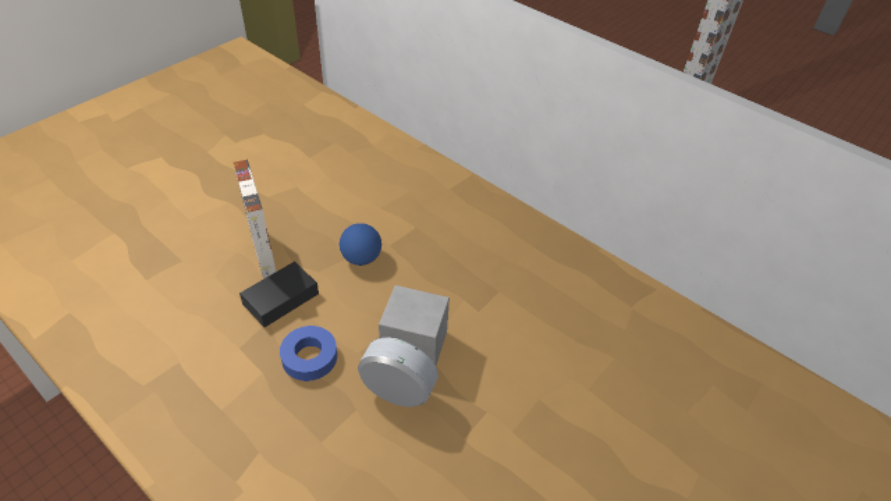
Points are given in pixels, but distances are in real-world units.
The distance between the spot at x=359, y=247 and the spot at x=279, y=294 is 5 inches.
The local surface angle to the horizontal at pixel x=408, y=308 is 0 deg.
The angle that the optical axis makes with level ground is 46 deg.
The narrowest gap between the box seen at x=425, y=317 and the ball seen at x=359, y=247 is 3 inches.
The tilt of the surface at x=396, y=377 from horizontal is 90 deg.
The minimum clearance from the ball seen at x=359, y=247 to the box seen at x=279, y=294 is 2 inches.
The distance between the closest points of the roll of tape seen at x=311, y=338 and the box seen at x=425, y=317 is 2 inches.
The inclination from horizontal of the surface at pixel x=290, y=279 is 0 deg.
